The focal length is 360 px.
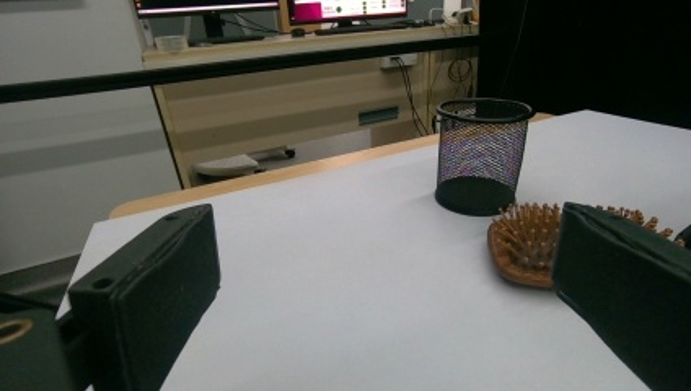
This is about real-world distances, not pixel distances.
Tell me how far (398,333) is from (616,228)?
17.8 centimetres

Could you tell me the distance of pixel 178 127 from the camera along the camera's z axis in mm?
1348

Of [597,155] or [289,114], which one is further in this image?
[289,114]

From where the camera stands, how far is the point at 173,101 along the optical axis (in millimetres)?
1299

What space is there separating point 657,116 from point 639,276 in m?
1.561

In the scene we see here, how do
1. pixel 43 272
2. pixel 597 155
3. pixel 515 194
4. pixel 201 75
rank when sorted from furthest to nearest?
pixel 43 272, pixel 201 75, pixel 597 155, pixel 515 194

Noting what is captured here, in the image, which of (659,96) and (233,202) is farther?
(659,96)

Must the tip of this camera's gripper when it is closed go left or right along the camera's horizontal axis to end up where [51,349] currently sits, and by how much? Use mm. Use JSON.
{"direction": "left", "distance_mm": 51}

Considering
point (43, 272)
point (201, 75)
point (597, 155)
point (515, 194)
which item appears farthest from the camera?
point (43, 272)

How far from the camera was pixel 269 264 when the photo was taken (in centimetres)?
30.5

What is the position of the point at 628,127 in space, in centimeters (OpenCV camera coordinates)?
(45.3, -10.9, 56.4)

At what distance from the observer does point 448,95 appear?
1.774 metres

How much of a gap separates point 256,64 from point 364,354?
3.359 feet

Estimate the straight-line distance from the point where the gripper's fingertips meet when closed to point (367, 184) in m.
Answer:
0.324

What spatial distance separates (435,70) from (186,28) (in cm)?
124.5

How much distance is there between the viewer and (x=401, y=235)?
0.331 m

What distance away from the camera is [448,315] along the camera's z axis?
24.1 cm

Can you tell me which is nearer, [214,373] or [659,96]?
[214,373]

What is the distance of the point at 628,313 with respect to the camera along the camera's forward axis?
69 millimetres

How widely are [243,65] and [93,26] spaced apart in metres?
0.513

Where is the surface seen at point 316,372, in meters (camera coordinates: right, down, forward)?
(-0.017, 0.104, 0.208)

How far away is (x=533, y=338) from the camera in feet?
0.720

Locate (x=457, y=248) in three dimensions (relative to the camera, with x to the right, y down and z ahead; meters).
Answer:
(0.097, 0.046, 0.308)

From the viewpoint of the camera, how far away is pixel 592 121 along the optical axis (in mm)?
605

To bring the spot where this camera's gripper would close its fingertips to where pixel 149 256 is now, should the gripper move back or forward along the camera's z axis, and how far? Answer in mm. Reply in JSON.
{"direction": "back", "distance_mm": 47}

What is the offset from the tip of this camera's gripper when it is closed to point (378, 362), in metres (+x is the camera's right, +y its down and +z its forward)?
(0.010, 0.092, 0.097)
